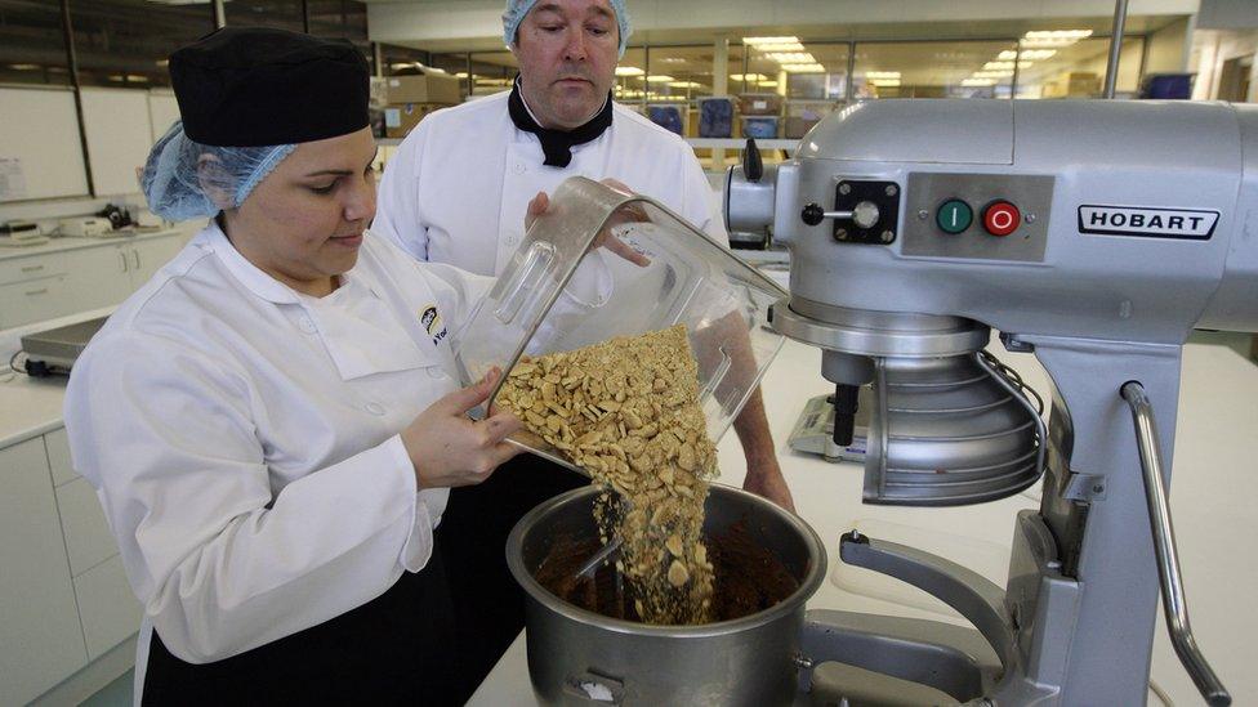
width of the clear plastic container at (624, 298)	32.8 centimetres
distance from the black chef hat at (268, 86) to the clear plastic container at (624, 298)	47.3 centimetres
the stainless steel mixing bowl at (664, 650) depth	87.4 centimetres
